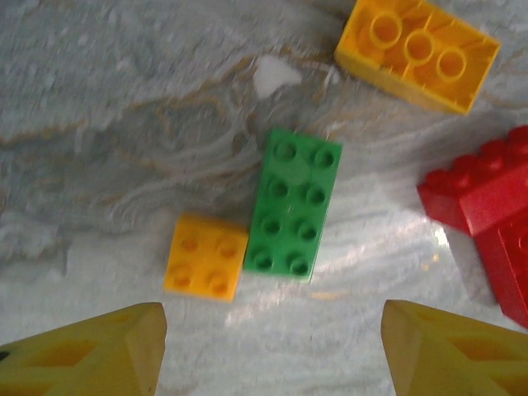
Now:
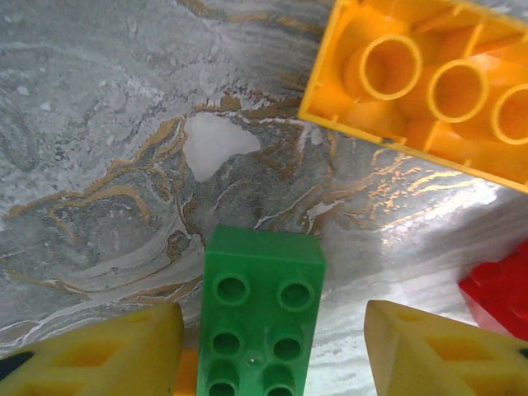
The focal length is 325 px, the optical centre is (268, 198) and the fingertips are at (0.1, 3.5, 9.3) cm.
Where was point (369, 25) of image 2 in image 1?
[372, 12]
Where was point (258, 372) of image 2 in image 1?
[293, 218]
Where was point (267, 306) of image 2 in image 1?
[306, 167]
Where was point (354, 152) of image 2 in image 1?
[357, 92]
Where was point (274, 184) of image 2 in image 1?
[307, 106]
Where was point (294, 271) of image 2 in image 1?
[325, 145]
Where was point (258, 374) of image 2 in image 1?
[293, 220]
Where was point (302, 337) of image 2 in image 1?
[325, 192]
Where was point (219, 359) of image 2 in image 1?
[272, 204]
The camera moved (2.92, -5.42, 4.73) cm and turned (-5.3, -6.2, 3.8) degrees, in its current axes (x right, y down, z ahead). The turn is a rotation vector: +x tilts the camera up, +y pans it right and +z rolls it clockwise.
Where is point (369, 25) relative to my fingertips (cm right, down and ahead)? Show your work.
Match in image 1: (372, 12)
Lens distortion: small
Corrected for the turn = (372, 12) rotated by (5.3, 6.2, -3.8) degrees = (405, -48)
Parallax in y = -48 - 25 = -73 px
Pixels from centre = -48 - 198 = -246 px
Depth = (focal length * move down - pixels from centre * move ahead) / parallax = (325 * (-5.42) - (-246) * 4.73) / (-73) = (-1761.5 - (-1163.58)) / (-73) = -597.92 / (-73) = 8.2 cm
Right of the camera = (x - centre x) * depth / focal length = (369 - 268) * 8.2 / 325 = 2.5 cm
Down from the camera = (y - centre y) * depth / focal length = (25 - 198) * 8.2 / 325 = -4.4 cm
From the fingertips = (right, down, depth) - fingertips = (2.5, -4.4, 8.2) - (0.1, 3.5, 9.3) = (2.4, -7.9, -1.1) cm
Is that point where the fingertips would close? no
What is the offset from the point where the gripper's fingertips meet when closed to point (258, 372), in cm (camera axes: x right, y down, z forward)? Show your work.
Match in image 1: (293, 218)
Lens distortion: small
Corrected for the turn = (293, 218) rotated by (5.3, 6.2, -3.8) degrees = (329, 185)
Parallax in y = 185 - 372 = -187 px
Pixels from centre = 185 - 198 = -13 px
Depth = (focal length * move down - pixels from centre * move ahead) / parallax = (325 * (-5.42) - (-13) * 4.73) / (-187) = (-1761.5 - (-61.49)) / (-187) = -1700.01 / (-187) = 9.1 cm
Right of the camera = (x - centre x) * depth / focal length = (258 - 268) * 9.1 / 325 = -0.3 cm
Down from the camera = (y - centre y) * depth / focal length = (372 - 198) * 9.1 / 325 = 4.9 cm
From the fingertips = (right, down, depth) - fingertips = (-0.3, 4.9, 9.1) - (0.1, 3.5, 9.3) = (-0.4, 1.4, -0.2) cm
Is that point where the fingertips would close? maybe
